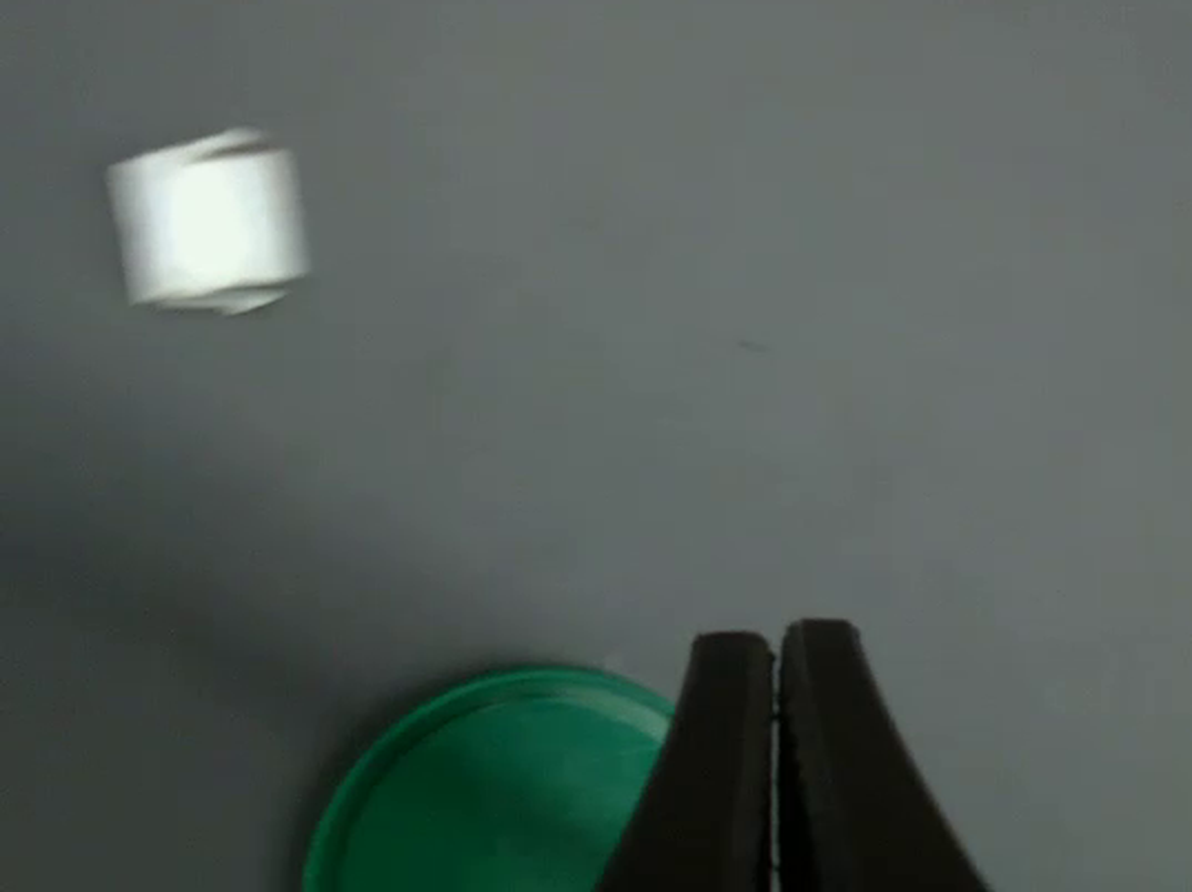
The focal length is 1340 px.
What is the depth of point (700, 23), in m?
0.262
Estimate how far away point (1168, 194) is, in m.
0.280
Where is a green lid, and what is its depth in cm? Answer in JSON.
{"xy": [489, 793], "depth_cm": 25.5}
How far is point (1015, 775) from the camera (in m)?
0.277
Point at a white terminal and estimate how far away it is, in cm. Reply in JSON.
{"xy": [209, 223], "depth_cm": 23.7}
